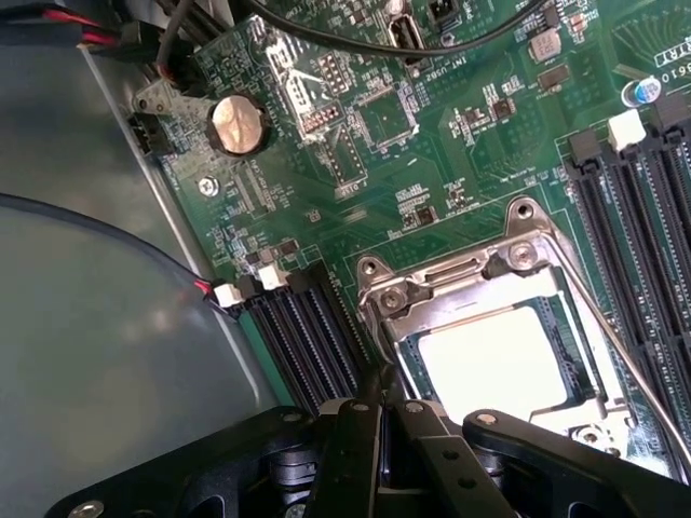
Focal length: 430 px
In this picture, how far from the camera is pixel (72, 17)?

The depth is 12.0 centimetres.

Would you say pixel (328, 132) sits under 33 centimetres away from the camera? (yes/no)

yes

At what distance from the camera does pixel (324, 253) appear?

Somewhere near 16.3 centimetres.

From the camera, how far is pixel (422, 304)?

15.0 centimetres.

